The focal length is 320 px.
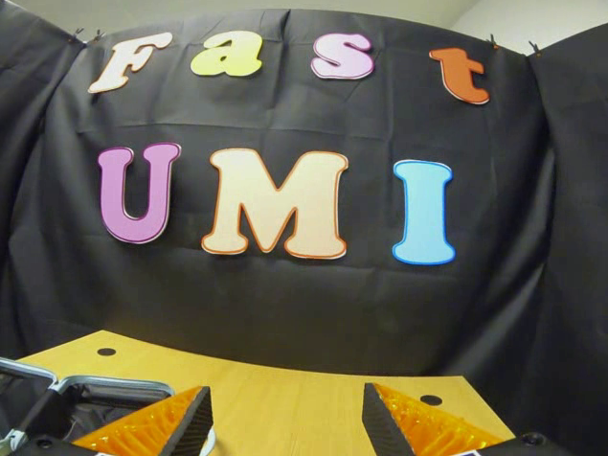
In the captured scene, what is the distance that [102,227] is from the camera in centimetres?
78.8

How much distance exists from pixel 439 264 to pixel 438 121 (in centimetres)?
49.7

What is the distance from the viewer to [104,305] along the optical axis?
0.79m

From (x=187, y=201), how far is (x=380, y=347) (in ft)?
2.25

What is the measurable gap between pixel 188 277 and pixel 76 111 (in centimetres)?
89.1

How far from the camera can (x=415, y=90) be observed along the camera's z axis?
0.87 meters

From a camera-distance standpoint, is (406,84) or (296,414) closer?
(296,414)

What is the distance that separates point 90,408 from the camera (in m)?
0.39

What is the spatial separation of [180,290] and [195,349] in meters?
0.20

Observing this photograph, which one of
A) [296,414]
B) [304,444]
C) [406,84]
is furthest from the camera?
[406,84]

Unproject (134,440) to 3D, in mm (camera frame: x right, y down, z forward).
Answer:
(-63, 88, 75)

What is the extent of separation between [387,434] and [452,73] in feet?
3.91

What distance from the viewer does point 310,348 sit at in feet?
2.48

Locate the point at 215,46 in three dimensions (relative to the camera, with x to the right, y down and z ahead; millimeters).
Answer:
(-334, -832, 991)

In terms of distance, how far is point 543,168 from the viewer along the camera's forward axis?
763 millimetres

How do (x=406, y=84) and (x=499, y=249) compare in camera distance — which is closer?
(x=499, y=249)

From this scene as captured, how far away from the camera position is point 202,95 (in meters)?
0.89

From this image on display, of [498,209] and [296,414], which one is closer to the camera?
[296,414]

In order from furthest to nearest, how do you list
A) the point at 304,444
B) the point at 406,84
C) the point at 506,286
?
1. the point at 406,84
2. the point at 506,286
3. the point at 304,444

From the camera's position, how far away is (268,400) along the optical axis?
1.903 ft

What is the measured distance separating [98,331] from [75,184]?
56.0 centimetres

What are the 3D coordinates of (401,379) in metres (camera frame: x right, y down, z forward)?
(0.271, 0.457, 0.708)

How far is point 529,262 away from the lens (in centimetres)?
73.0
